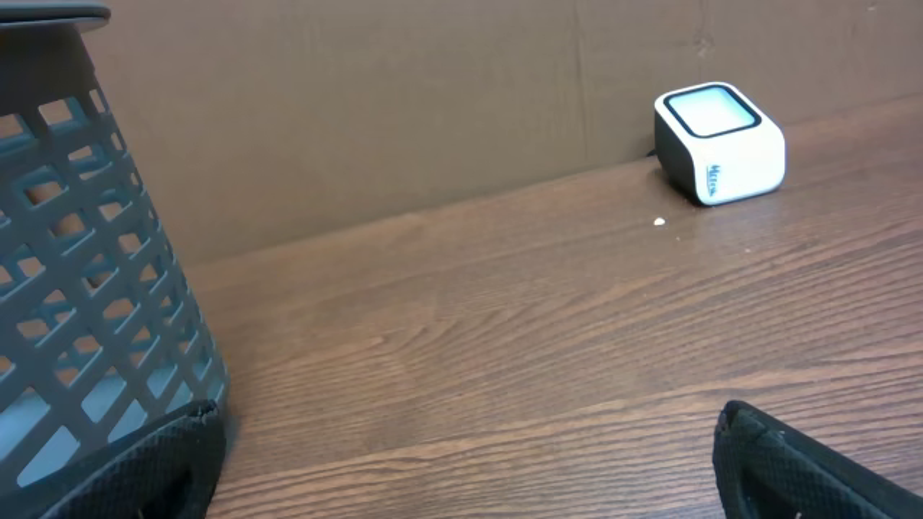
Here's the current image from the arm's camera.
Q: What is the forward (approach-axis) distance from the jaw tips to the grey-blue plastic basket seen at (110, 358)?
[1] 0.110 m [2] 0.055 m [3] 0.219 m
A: 1
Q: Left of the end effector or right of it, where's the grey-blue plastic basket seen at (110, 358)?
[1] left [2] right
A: 1
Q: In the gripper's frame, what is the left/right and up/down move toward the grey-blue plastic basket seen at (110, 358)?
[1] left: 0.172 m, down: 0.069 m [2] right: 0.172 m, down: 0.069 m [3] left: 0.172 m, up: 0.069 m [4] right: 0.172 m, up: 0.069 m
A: 1
